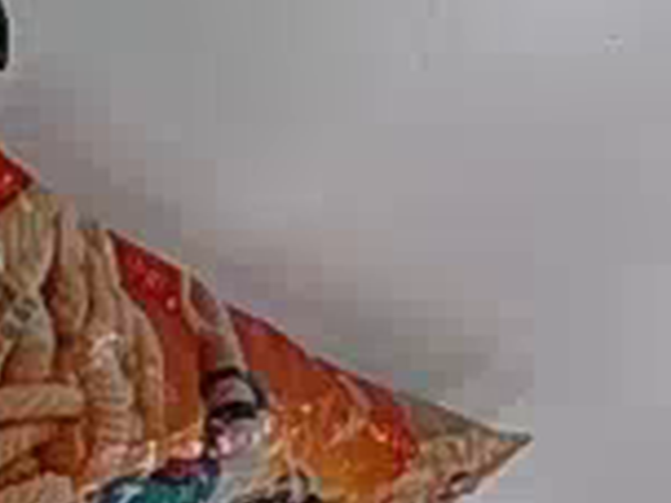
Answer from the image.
Operator: is the camera less than 20 centimeters away from the spot at 576,46
Write 1 for yes and 0 for no.
Robot: 0
Operator: 12 centimeters — is the spot at 134,121 closer than that to the camera? Write 1 for yes and 0 for no.
Robot: 0
Operator: Which one is more distant from the lens: the spot at 554,478 or the spot at 540,15? Tell me briefly.
Robot: The spot at 554,478, it's more distant.
Operator: how far is it the spot at 134,121 to the spot at 576,46
Report lengths in cm. Tell me briefly.
Robot: roughly 13.0 centimeters
Operator: Under 60 centimeters from the camera, the spot at 311,156? Write 1 for yes and 0 for no.
Robot: 1
Operator: How far does the camera sit from the spot at 412,50, in cm? Tell me briefly.
Robot: The spot at 412,50 sits about 26.2 centimeters away.
Operator: How far off is the spot at 143,59 from whoever took this picture, in cm? Tell me briefly.
Robot: 23.4 centimeters or so.
